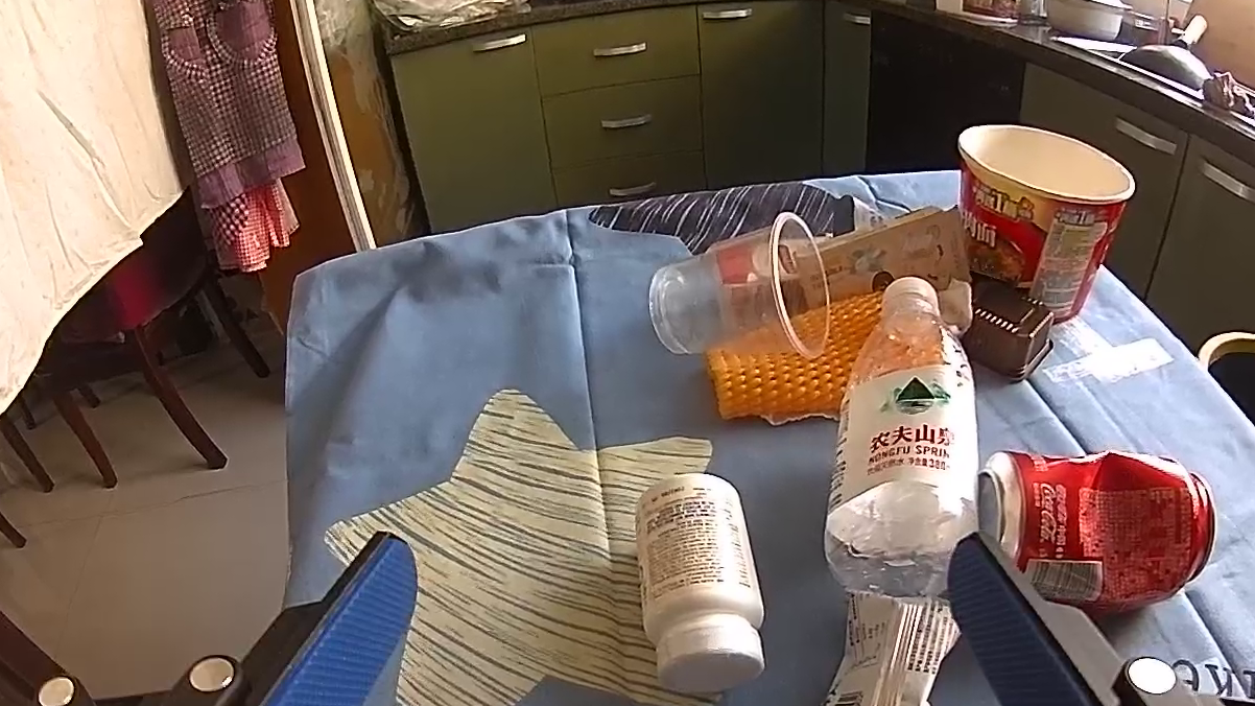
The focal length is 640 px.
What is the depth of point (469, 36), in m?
1.516
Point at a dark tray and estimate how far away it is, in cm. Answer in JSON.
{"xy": [1005, 328], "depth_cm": 35.3}
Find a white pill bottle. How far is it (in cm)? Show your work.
Position in the image: (700, 579)
Opposite edges: (641, 590), (758, 581)
Span in the image = √((758 − 641)² + (590 − 581)²) = 117 px
Physical span ≈ 4.4 cm
Depth = focal length × physical span ÷ span in the image = 640 × 4.4 ÷ 117 = 24.1 cm
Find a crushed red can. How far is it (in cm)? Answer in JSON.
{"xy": [1099, 521], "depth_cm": 21.4}
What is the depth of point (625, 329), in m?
0.428
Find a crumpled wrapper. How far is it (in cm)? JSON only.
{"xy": [885, 697], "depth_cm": 19.3}
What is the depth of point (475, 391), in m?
0.388
